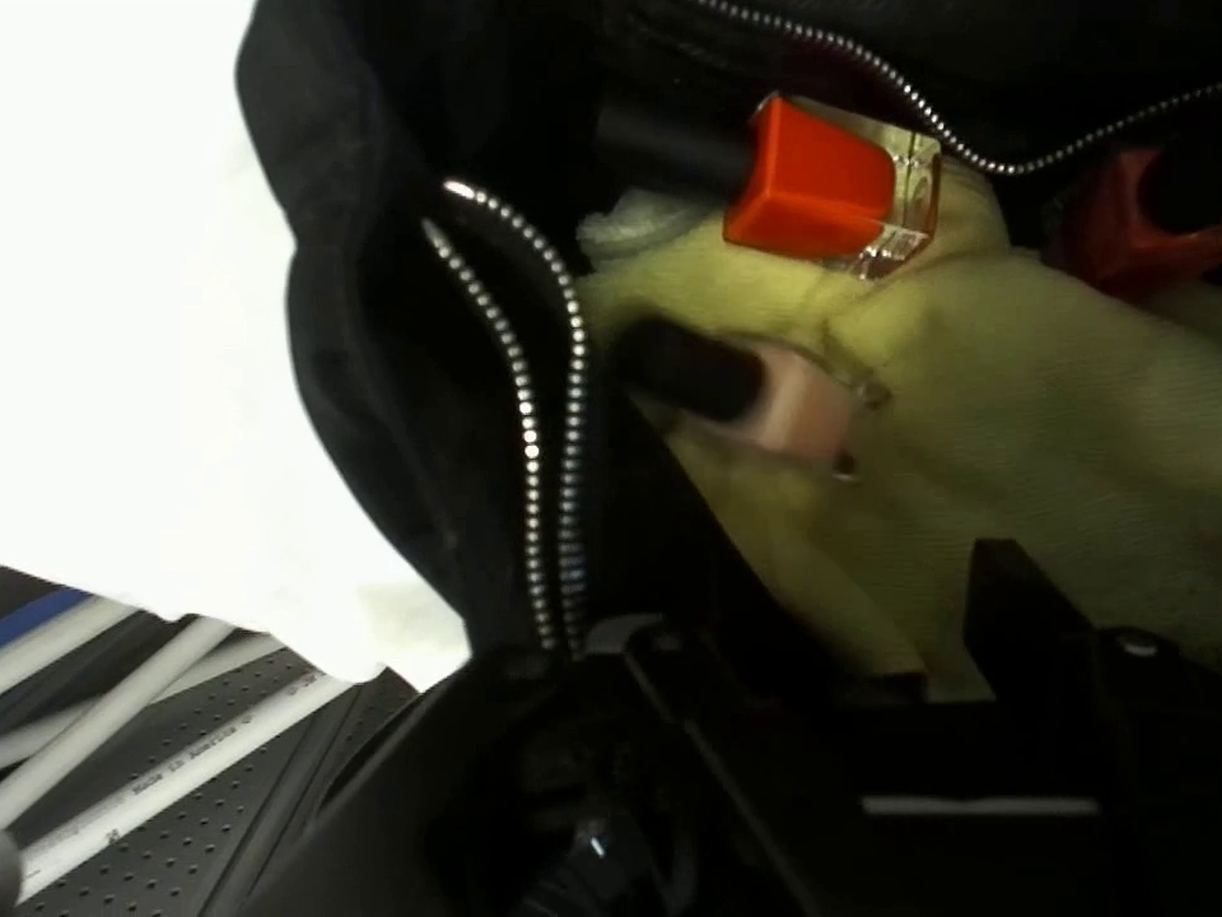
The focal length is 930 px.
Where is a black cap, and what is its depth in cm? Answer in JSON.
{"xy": [672, 154], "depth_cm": 20.7}
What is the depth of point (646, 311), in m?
0.229
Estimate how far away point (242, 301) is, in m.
0.313
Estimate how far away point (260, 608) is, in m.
0.368
